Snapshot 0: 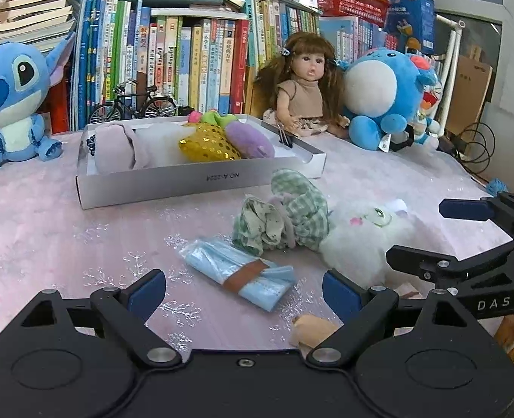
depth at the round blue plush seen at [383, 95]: 19.5 inches
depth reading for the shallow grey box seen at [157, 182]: 10.4 inches
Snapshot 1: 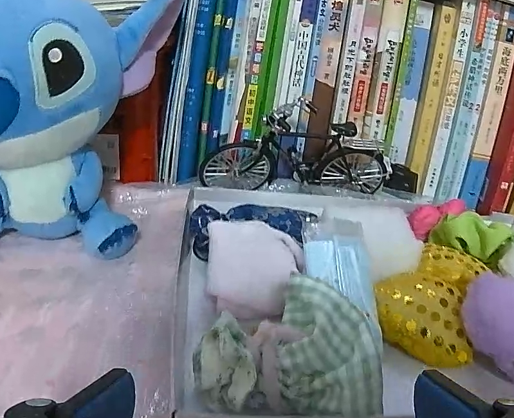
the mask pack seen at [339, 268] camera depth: 10.3 inches
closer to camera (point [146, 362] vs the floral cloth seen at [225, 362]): the floral cloth seen at [225, 362]
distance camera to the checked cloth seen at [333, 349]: 7.6 inches
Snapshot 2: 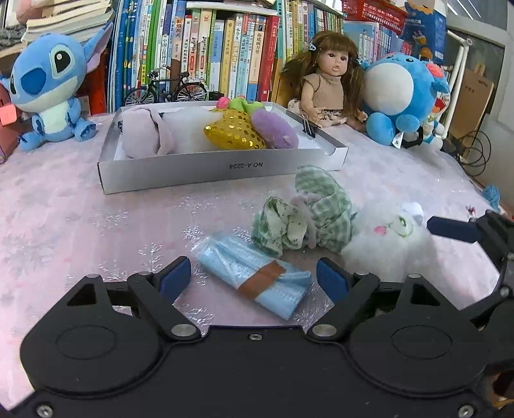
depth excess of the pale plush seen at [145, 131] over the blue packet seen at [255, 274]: 3.6 inches
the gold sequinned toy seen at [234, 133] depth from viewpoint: 10.3 inches
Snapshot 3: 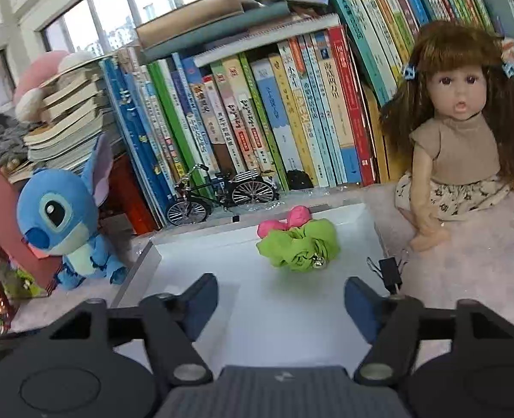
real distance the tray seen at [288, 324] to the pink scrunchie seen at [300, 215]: 5.0 inches
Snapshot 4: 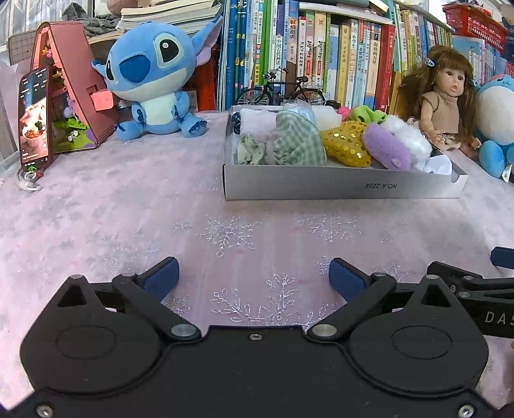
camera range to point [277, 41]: 15.7 inches
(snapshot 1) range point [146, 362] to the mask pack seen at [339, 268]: 4.6 inches
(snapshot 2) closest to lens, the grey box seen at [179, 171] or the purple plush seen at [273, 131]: the grey box
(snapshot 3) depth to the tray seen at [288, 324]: 11.2 inches
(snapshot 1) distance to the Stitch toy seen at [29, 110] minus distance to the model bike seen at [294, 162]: -7.5 inches
